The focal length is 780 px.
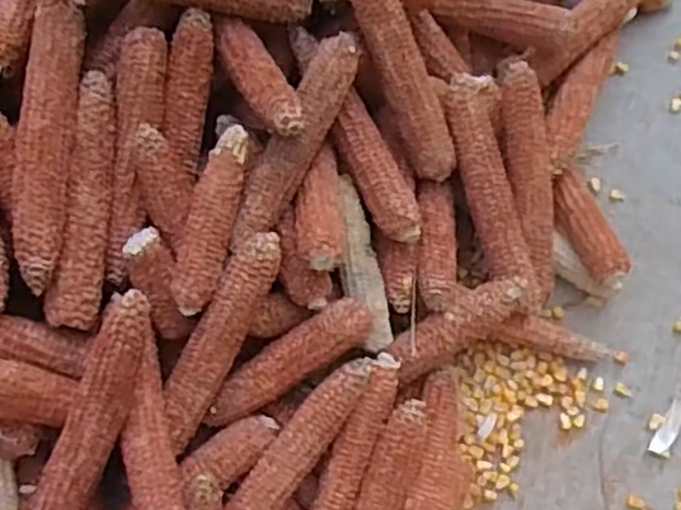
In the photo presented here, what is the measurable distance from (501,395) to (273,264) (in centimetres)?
22.1

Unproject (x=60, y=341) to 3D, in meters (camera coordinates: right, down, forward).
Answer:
(-0.178, 0.055, 0.486)

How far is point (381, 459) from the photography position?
516 mm

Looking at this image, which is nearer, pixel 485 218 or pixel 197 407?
pixel 197 407

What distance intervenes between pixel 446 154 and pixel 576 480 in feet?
0.83

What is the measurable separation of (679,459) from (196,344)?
360mm

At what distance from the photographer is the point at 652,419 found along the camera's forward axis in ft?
1.93

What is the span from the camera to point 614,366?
60.0cm

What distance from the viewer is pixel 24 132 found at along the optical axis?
1.521ft

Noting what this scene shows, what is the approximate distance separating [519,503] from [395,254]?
20.1 centimetres

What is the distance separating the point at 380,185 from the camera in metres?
0.53

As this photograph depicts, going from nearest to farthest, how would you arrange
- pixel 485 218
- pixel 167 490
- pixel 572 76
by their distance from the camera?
1. pixel 167 490
2. pixel 485 218
3. pixel 572 76

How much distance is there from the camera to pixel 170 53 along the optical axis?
1.662 feet

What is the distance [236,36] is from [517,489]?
376 mm

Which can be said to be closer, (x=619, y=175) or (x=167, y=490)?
(x=167, y=490)

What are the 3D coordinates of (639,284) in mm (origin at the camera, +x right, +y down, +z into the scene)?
(234, 23, 626)

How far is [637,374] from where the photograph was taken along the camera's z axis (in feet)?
1.97

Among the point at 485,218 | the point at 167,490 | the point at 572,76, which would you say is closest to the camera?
the point at 167,490

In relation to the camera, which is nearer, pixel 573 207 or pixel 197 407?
pixel 197 407

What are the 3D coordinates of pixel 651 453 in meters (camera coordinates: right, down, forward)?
(0.226, 0.145, 0.583)

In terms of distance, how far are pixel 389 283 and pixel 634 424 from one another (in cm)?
21.5

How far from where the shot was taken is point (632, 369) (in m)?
0.60

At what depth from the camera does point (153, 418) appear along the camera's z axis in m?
0.48
